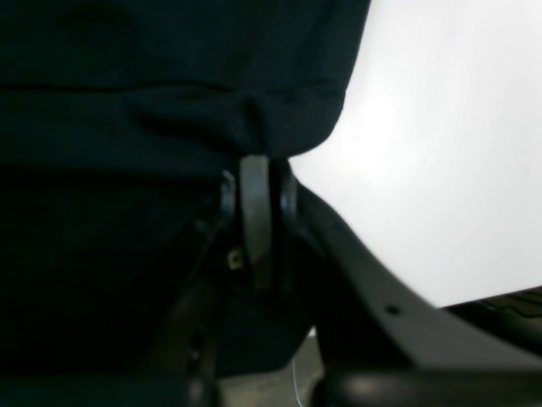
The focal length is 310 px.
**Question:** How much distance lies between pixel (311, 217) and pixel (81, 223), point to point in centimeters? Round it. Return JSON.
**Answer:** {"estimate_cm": 9}

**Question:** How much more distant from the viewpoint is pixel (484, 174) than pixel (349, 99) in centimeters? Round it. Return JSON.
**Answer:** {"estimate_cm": 3}

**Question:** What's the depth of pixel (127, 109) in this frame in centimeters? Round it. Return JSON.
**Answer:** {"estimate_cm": 12}

